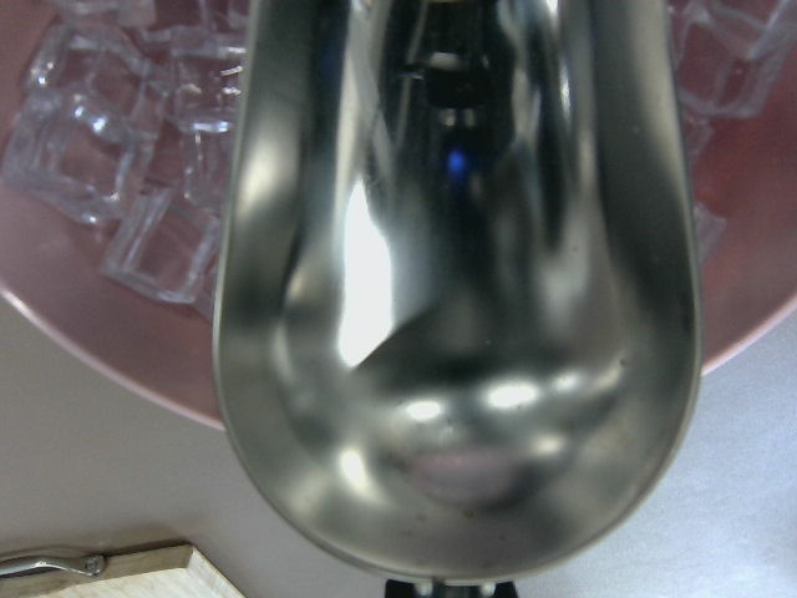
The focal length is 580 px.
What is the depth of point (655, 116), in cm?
12.0
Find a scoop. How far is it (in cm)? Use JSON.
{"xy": [457, 314], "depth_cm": 13.8}
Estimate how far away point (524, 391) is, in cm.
13.5
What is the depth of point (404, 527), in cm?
13.2
